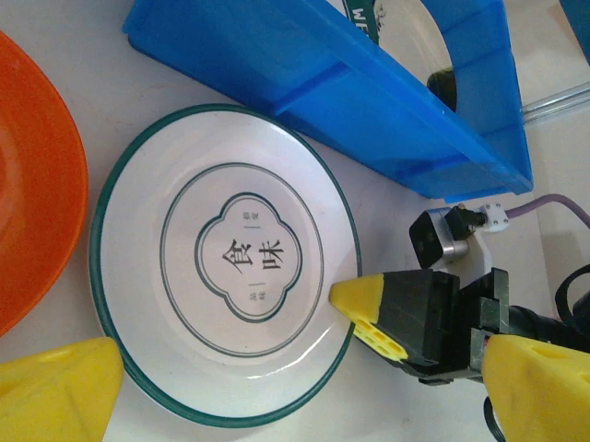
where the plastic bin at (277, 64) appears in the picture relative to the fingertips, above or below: above
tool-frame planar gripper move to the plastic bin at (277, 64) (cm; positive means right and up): [-1.3, +6.3]
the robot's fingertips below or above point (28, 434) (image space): above
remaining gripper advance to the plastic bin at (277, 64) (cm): 14.8
